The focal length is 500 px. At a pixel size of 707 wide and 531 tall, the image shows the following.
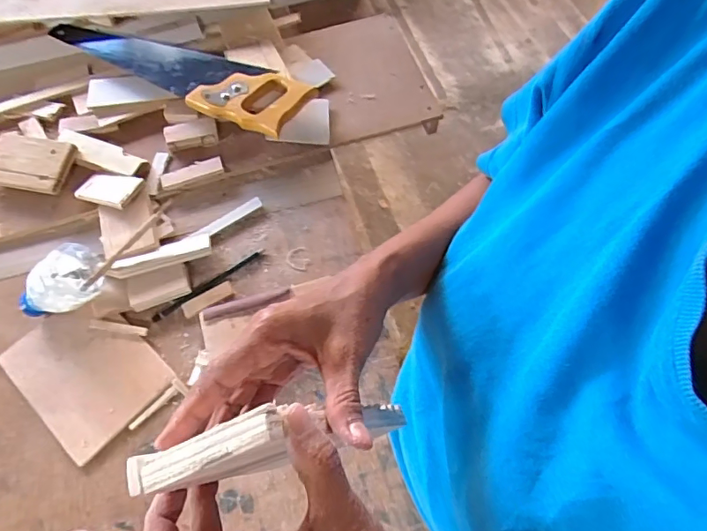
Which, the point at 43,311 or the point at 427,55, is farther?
the point at 427,55

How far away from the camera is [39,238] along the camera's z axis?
0.638 metres

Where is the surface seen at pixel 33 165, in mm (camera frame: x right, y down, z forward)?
(-422, -132, 652)

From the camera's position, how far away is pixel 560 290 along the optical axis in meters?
0.244

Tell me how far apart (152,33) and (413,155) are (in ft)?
3.692

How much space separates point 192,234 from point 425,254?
0.393 m

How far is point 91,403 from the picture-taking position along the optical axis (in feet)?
1.755

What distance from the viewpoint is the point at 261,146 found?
26.61 inches

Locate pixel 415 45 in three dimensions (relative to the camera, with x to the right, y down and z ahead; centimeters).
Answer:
(28.0, -99.0, 223.1)

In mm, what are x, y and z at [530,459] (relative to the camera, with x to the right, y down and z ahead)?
(85, 94, 240)

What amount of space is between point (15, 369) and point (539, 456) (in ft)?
1.861

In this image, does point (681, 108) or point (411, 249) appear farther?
point (411, 249)

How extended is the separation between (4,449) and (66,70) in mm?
567

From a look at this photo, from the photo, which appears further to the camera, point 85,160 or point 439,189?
point 439,189

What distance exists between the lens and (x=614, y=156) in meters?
0.230

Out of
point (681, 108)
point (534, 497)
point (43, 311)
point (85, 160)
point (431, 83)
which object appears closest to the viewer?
point (681, 108)

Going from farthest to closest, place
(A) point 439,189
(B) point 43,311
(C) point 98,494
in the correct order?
(A) point 439,189
(B) point 43,311
(C) point 98,494

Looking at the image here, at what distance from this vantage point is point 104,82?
72.3 cm

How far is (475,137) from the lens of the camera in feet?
5.979

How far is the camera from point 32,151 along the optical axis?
0.660m

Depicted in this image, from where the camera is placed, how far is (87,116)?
70.3 cm

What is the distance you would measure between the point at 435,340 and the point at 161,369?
0.354 m

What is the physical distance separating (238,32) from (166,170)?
0.286 m
